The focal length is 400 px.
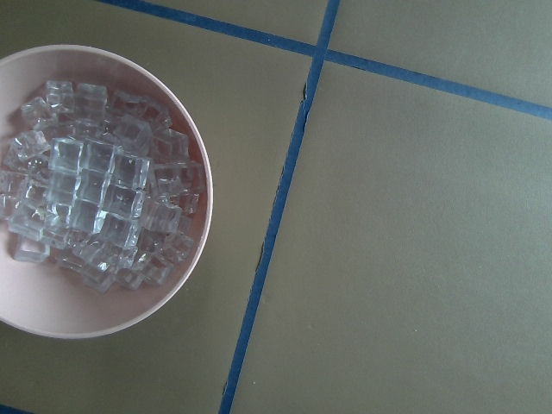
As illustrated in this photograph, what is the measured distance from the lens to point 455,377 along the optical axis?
0.372m

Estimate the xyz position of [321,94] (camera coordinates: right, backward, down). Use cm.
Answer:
(4.0, -36.0, -10.1)

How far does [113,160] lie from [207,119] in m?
0.093

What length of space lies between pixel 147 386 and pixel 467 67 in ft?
1.365

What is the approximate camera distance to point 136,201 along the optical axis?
312 mm

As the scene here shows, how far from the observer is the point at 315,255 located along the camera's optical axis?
368 millimetres

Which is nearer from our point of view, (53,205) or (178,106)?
(178,106)

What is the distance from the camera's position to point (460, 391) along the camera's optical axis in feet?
1.221

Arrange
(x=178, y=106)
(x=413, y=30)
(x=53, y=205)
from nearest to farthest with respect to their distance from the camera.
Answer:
(x=178, y=106), (x=53, y=205), (x=413, y=30)

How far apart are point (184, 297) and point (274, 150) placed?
0.527ft

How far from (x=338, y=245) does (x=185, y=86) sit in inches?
7.91

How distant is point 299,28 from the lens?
358mm

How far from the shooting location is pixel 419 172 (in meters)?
0.362

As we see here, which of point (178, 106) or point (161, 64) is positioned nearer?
point (178, 106)

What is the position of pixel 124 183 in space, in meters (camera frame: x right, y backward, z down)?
(-0.119, -0.312, -0.018)

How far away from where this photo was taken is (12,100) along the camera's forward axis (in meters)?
0.305

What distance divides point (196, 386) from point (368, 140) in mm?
281

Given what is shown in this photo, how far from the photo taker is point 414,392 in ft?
1.224

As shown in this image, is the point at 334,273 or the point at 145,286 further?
the point at 334,273

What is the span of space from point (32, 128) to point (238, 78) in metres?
0.175

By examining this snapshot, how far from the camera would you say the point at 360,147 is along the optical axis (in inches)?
14.25

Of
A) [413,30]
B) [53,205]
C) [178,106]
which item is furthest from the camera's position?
[413,30]

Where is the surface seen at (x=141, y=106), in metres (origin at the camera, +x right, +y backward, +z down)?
(-0.108, -0.317, -0.079)
